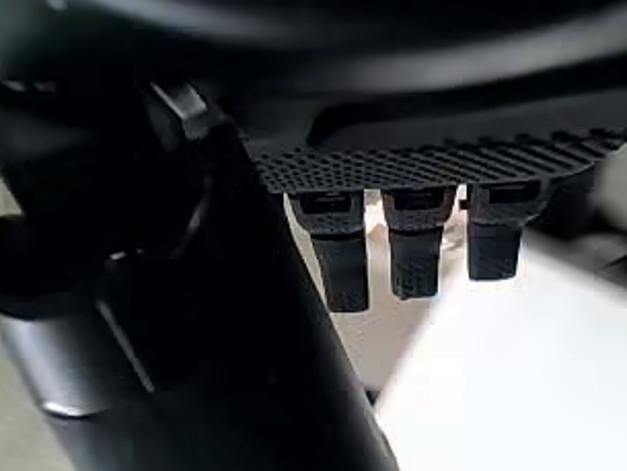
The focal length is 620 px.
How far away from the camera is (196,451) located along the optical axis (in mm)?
57

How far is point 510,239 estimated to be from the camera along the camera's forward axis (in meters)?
0.147

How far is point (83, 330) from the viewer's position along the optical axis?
0.052 m

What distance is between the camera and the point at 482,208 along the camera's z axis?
0.455 feet

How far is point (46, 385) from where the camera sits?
5.5 centimetres

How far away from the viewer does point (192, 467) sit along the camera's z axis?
0.058 m

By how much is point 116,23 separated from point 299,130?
0.061 ft

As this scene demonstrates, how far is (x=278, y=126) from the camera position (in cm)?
6.0

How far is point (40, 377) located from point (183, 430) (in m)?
0.014

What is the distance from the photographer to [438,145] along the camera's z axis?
67 millimetres

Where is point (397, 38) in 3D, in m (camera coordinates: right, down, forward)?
(0.006, -0.014, 0.050)

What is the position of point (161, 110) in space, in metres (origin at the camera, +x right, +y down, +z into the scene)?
(-0.013, -0.010, 0.055)

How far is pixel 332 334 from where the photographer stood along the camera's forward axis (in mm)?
68

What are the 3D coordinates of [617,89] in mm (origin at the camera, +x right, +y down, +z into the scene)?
(25, -12, 53)
